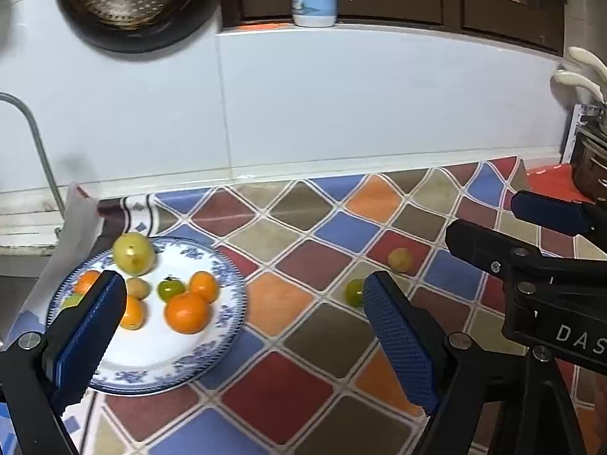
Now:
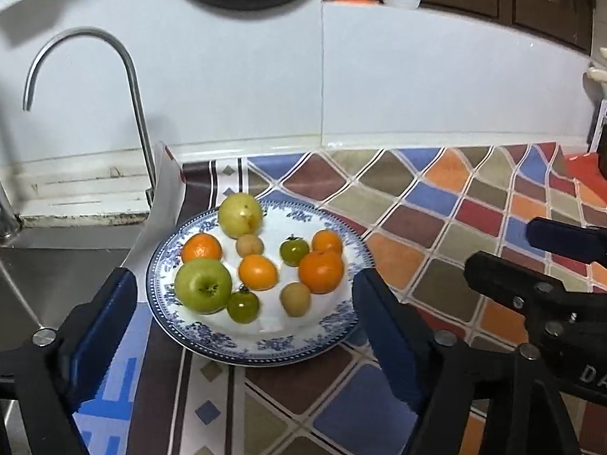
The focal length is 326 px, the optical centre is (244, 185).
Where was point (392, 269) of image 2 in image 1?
[271, 311]
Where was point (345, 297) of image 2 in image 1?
[208, 340]
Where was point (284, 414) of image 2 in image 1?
[127, 439]
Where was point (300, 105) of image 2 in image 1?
[205, 140]
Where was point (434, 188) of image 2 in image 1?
[355, 218]
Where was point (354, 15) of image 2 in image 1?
[253, 42]
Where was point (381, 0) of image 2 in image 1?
[292, 21]
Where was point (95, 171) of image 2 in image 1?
[33, 205]
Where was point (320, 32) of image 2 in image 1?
[218, 65]
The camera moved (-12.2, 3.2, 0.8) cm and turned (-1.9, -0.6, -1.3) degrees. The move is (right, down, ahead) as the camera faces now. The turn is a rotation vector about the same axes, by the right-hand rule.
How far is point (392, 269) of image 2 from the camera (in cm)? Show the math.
Same point in image 1: (271, 311)
Lens distortion: too large to triangulate
Estimated depth ≈ 29.5 cm
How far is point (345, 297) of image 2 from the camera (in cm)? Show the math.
Same point in image 1: (208, 340)
Lens distortion: too large to triangulate
Estimated depth ≈ 26.3 cm
